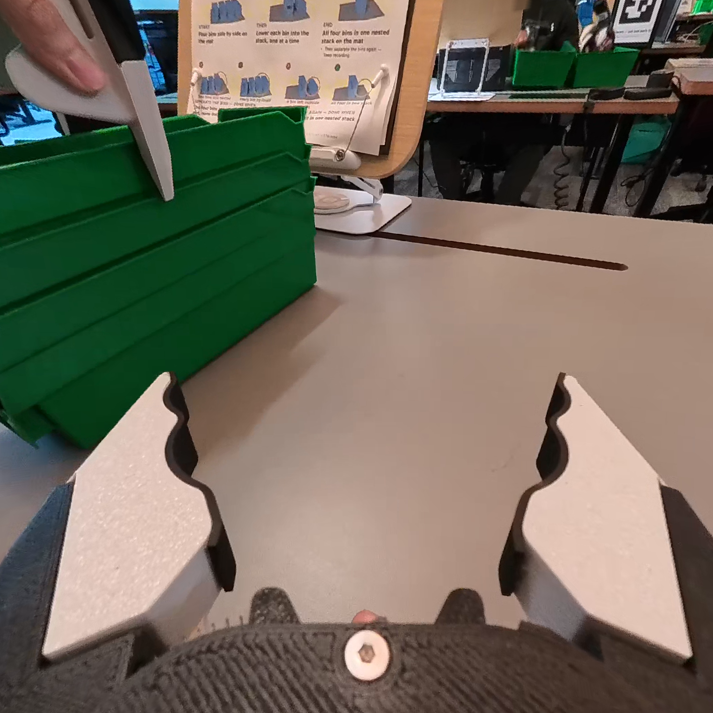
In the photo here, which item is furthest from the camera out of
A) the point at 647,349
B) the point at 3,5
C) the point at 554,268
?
the point at 554,268

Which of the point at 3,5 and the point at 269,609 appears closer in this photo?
the point at 269,609

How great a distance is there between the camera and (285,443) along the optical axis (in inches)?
9.99

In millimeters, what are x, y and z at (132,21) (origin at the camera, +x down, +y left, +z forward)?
(-160, 108, 204)

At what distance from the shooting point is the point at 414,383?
293mm

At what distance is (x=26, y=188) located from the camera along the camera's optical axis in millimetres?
189

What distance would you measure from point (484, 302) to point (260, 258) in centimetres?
21.8

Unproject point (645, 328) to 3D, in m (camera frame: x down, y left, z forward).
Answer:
(-0.023, -0.259, 0.332)

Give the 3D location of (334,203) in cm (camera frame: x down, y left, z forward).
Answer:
(-23.2, 3.1, 61.3)

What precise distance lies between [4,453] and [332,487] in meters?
0.23

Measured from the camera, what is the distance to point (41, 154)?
0.879ft

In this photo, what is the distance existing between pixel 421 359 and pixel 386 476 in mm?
119

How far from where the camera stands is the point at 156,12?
4.32 metres

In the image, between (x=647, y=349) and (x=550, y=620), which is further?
(x=647, y=349)

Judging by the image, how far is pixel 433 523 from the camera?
7.91 inches

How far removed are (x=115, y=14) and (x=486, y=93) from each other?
1.73 meters

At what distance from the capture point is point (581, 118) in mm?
1366

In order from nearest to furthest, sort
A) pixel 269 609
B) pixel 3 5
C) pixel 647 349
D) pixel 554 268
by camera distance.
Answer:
1. pixel 269 609
2. pixel 3 5
3. pixel 647 349
4. pixel 554 268

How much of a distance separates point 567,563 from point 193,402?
0.923ft

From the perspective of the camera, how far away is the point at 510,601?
16.7 centimetres

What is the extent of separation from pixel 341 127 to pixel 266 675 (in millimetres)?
491

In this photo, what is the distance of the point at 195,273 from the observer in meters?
0.28

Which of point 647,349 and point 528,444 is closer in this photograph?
point 528,444
